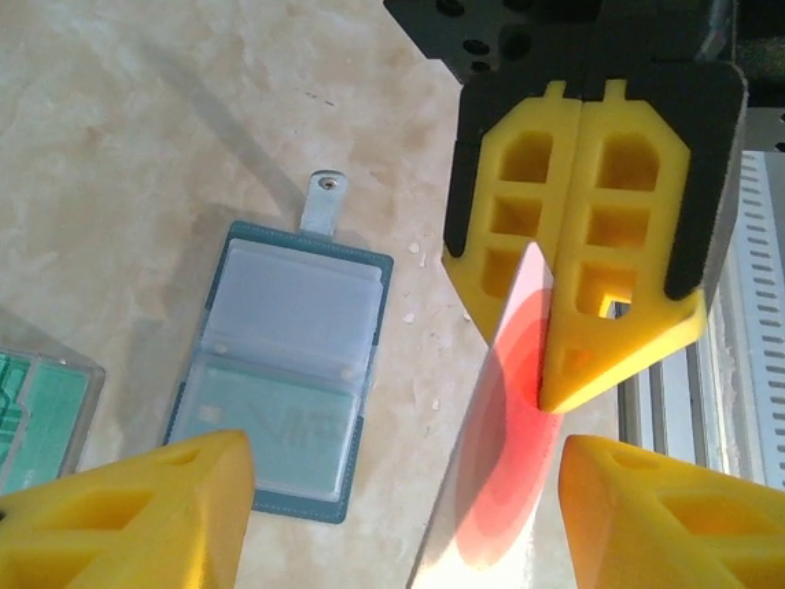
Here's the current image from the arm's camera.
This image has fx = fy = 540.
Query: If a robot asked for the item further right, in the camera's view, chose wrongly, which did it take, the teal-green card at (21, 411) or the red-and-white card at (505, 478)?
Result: the teal-green card
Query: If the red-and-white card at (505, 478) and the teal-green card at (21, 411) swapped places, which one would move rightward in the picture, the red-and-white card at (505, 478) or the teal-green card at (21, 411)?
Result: the teal-green card
